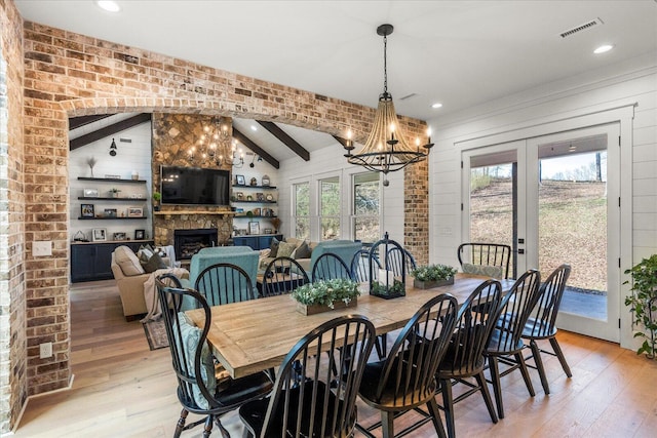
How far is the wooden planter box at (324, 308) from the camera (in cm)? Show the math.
Edges: (298, 309), (357, 304)
Physical size ≈ 37.9 cm
Apparent size = sqrt((357 - 298)^2 + (309 - 304)^2) = 59 px
Focal length ≈ 340 px
Distance = focal length * physical size / apparent size = 340 * 37.9 / 59 = 218.4 cm
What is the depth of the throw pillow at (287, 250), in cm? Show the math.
Edges: (277, 248), (296, 248)
Physical size ≈ 34.6 cm
Apparent size = 296 - 277 = 19 px
Distance = focal length * physical size / apparent size = 340 * 34.6 / 19 = 619.2 cm
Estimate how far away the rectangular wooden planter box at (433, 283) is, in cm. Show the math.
Edges: (413, 284), (454, 282)
Physical size ≈ 35.4 cm
Apparent size = sqrt((454 - 413)^2 + (284 - 282)^2) = 41 px
Distance = focal length * physical size / apparent size = 340 * 35.4 / 41 = 293.6 cm
